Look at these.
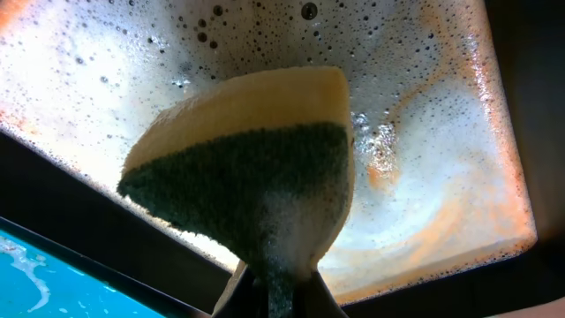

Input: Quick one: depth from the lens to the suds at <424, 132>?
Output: 12.4 centimeters.
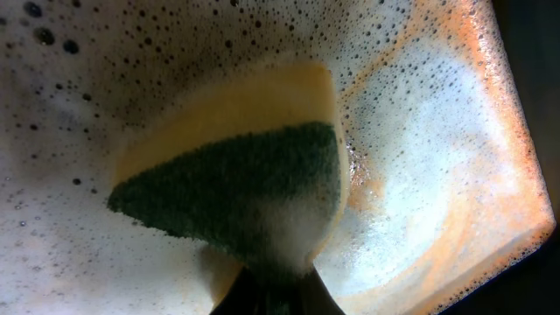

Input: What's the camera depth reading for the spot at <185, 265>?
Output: 9.8 centimeters.
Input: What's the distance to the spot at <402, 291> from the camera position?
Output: 14.6 centimeters.
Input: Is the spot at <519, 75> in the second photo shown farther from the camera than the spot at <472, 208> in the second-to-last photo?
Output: No.
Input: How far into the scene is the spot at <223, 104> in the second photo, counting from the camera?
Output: 7.1 centimeters.
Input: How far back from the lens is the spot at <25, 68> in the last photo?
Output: 5.9 centimeters.
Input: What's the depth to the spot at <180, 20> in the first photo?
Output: 9.5 centimeters.
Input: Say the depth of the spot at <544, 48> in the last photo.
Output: 7.8 centimeters.
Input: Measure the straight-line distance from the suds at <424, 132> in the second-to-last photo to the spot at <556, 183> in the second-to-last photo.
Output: 6.5 centimeters.
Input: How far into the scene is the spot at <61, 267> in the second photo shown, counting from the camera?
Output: 8.7 centimeters.
